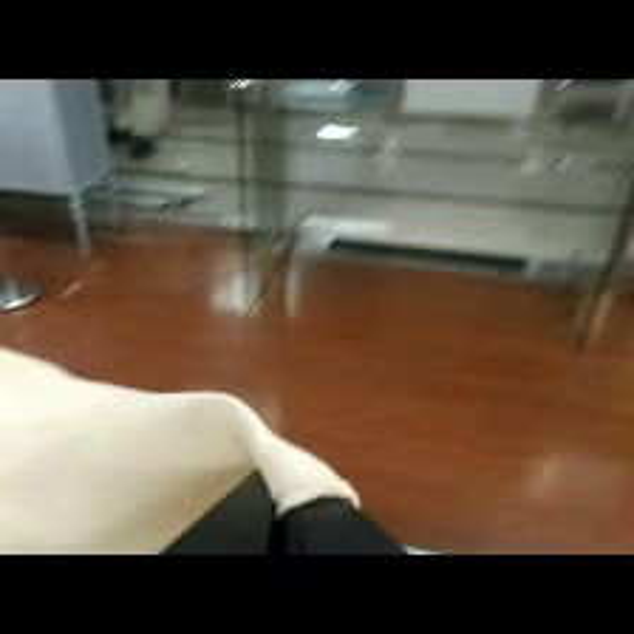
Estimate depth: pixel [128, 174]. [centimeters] 250.1 cm
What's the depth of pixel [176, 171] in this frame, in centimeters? 247.7 cm
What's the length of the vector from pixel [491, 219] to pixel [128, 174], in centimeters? 135.8 cm
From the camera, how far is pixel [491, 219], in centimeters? 227.3 cm
